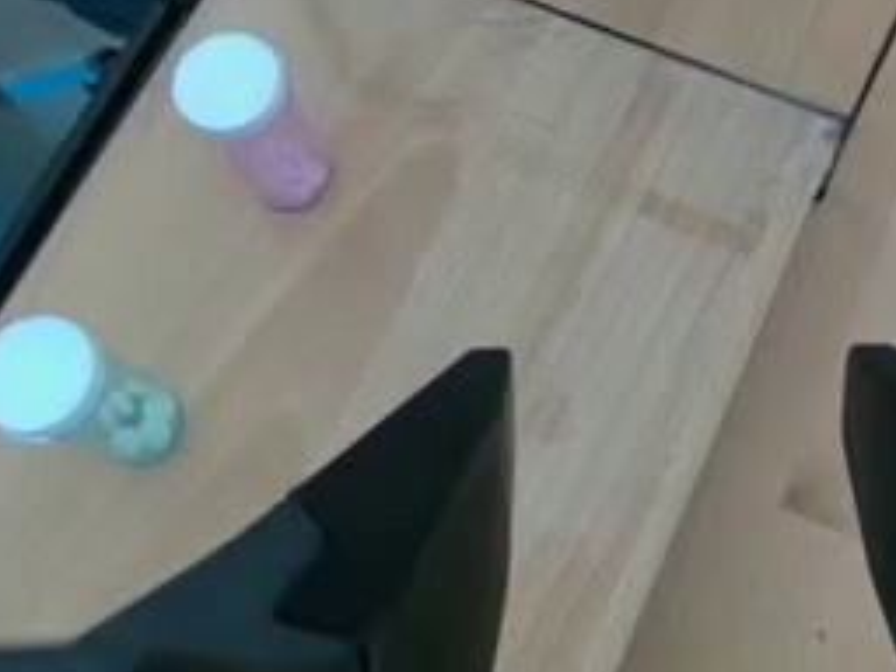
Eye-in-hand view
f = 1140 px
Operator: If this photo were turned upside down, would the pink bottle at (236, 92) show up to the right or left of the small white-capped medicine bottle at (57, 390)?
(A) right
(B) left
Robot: (B)
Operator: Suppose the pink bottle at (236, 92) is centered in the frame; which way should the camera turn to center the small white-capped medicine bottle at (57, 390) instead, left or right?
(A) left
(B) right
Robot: (A)
